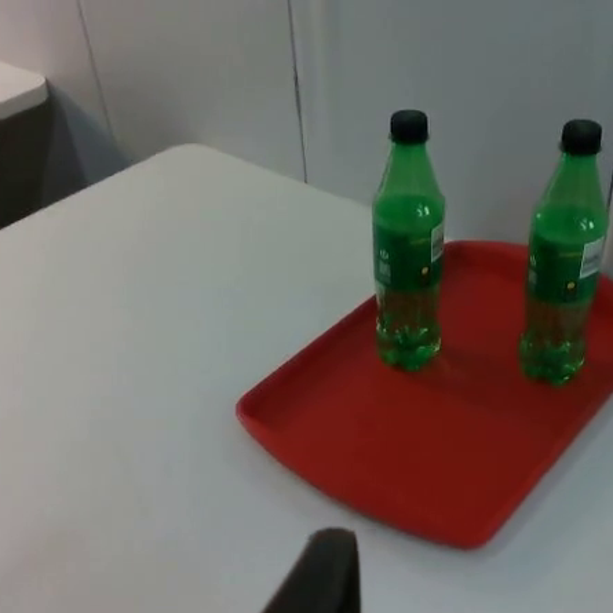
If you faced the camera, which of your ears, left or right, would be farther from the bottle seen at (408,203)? right
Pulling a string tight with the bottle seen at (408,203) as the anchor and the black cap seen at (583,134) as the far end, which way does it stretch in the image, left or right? right
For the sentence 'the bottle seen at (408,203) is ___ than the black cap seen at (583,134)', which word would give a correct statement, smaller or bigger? bigger
